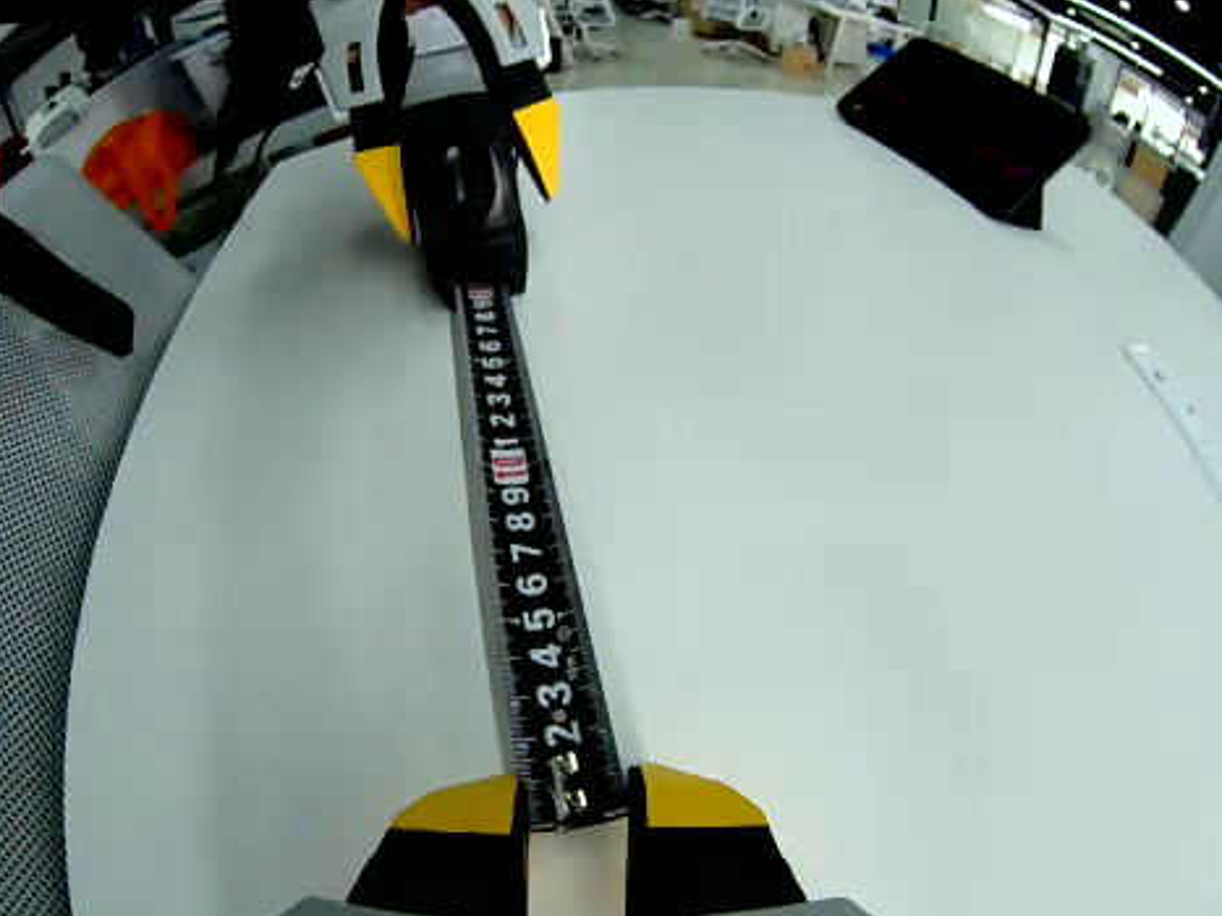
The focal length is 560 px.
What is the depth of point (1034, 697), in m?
0.124
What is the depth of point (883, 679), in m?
0.135
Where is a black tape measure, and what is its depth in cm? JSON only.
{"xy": [540, 650], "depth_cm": 13.7}
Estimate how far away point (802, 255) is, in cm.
24.8
